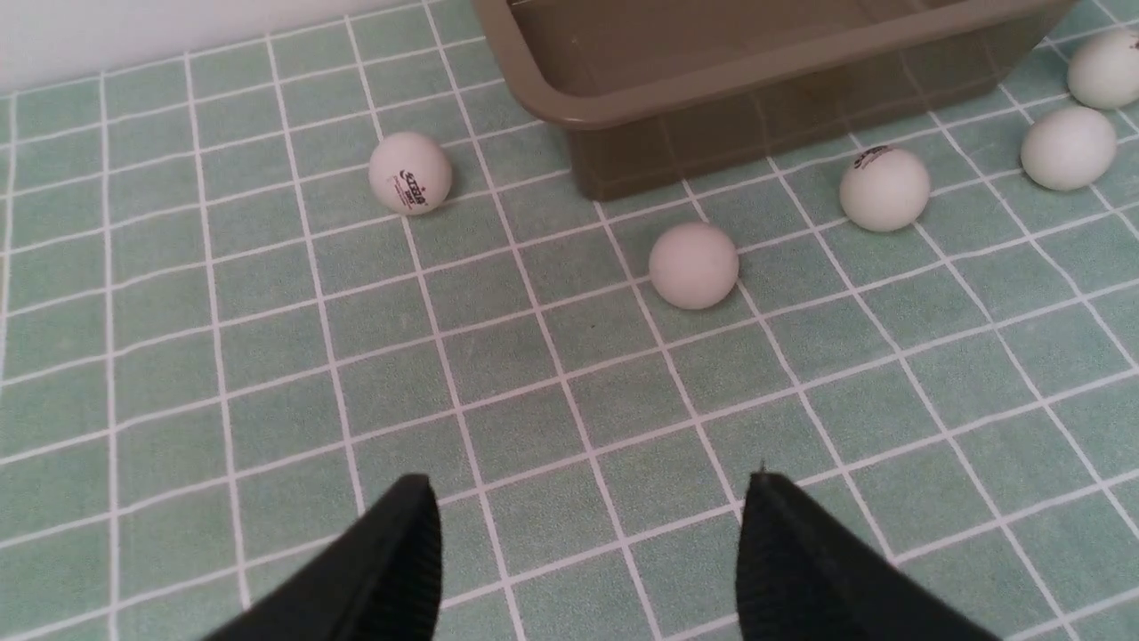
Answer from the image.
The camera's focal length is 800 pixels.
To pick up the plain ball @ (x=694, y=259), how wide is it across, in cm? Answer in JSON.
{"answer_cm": 4}
